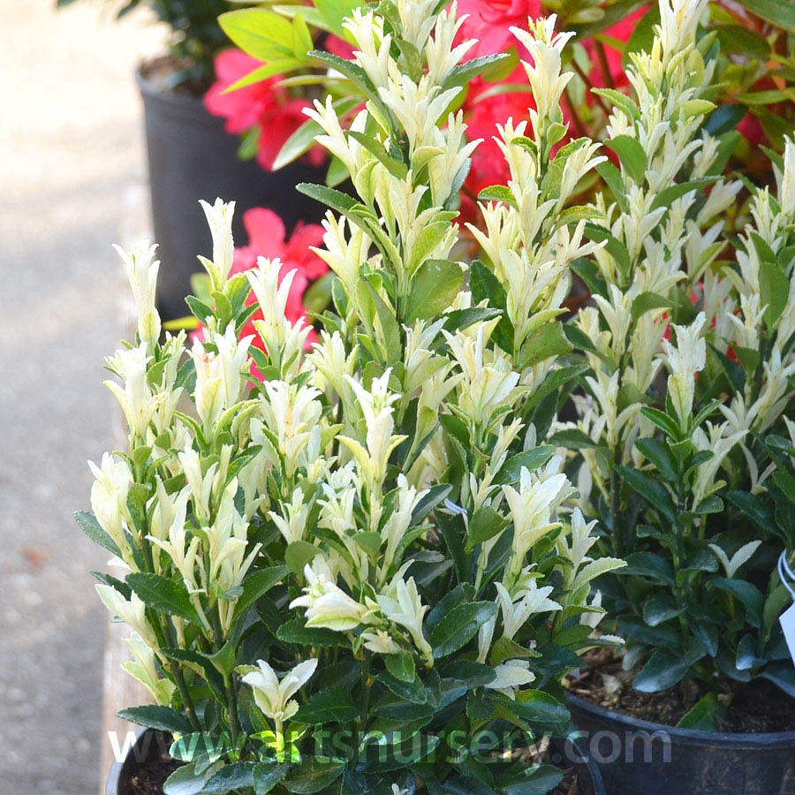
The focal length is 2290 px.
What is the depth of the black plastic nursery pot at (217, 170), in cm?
222.3
